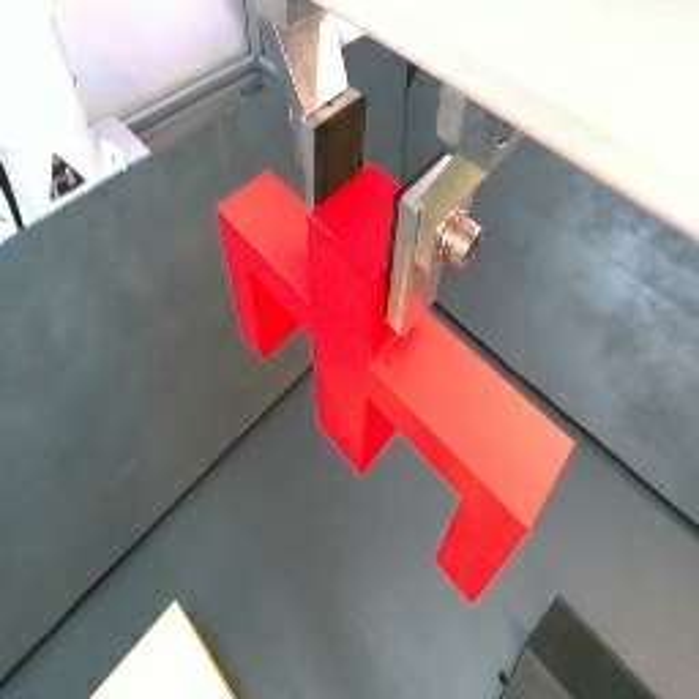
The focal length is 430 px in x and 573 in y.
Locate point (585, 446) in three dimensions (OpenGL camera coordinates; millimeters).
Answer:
(245, -71, -425)

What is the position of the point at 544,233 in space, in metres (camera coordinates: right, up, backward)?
(0.202, 0.089, -0.423)

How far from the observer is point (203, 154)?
1.286 feet

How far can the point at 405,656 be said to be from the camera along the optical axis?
33.4cm

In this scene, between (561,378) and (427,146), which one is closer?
(561,378)

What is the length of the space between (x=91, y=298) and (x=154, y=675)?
218 mm

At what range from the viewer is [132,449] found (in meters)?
0.361

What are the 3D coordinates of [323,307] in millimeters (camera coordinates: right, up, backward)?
(-7, 14, -172)

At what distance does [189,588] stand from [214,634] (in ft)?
0.121

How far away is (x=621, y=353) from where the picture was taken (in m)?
0.401

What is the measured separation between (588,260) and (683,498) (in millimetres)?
183

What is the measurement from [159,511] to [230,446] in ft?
0.254

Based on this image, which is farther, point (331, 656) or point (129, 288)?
point (129, 288)

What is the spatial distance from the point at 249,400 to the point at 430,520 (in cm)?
19.0

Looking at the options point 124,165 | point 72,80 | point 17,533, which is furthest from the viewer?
point 124,165

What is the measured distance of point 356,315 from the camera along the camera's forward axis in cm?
15.7

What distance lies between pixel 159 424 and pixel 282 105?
0.264 meters

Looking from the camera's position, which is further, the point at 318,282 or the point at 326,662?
the point at 326,662

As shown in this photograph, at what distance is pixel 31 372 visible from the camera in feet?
1.057

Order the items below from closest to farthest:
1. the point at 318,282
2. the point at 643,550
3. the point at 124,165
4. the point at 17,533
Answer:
1. the point at 318,282
2. the point at 17,533
3. the point at 643,550
4. the point at 124,165

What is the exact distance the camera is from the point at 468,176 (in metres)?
0.120

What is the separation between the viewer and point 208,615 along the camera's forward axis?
1.132 feet

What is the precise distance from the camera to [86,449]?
0.342 meters
